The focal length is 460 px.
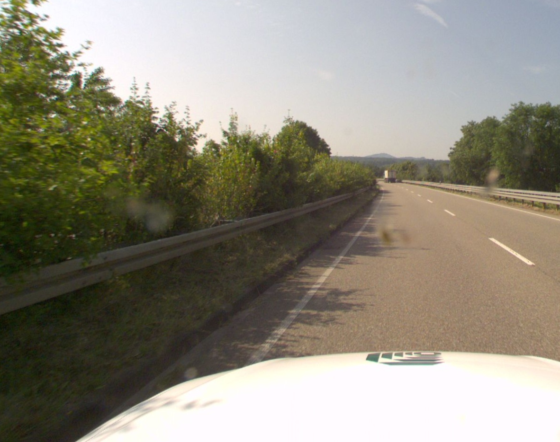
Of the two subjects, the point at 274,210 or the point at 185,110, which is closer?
the point at 185,110

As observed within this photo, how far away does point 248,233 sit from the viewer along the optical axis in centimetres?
970

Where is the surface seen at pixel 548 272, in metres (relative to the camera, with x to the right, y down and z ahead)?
(4.36, 0.88, 6.83)

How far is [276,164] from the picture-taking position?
1090cm

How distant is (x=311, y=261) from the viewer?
917cm

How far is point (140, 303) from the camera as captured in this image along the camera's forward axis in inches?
221

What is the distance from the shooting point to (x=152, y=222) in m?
6.96

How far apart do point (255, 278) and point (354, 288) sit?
1384 millimetres

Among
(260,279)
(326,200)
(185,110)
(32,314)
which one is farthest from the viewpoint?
(326,200)

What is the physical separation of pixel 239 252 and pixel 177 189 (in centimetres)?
209

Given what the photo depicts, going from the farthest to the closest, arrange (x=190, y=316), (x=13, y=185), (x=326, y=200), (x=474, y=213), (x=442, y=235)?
(x=474, y=213), (x=326, y=200), (x=442, y=235), (x=190, y=316), (x=13, y=185)

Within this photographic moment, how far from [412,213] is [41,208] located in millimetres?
19270

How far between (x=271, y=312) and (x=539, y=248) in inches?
267

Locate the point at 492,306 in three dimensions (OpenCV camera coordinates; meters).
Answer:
(2.55, 1.05, 5.22)

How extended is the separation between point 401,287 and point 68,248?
4.13 metres

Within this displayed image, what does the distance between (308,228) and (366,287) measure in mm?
6319

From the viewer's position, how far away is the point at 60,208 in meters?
3.87

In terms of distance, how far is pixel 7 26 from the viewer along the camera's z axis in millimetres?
4219

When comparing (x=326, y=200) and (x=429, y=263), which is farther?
(x=326, y=200)

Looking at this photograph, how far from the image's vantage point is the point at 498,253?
8881 millimetres

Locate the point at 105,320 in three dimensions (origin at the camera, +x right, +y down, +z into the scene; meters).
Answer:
(-1.57, 0.91, 5.06)

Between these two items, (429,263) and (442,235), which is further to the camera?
(442,235)

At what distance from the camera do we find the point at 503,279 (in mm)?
6609
